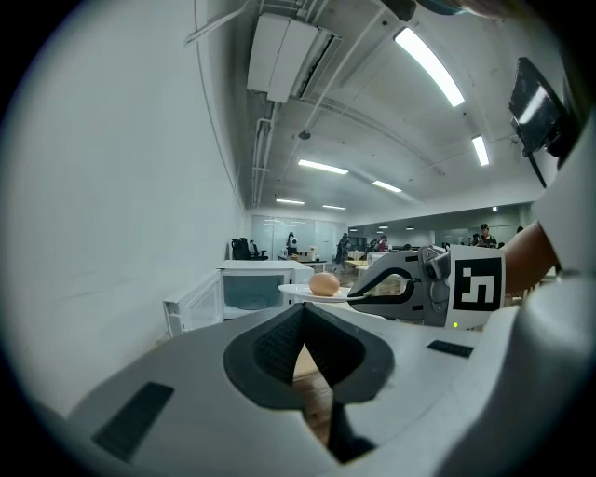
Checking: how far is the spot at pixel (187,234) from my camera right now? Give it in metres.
approx. 0.834 metres
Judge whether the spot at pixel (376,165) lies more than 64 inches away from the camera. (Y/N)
Y
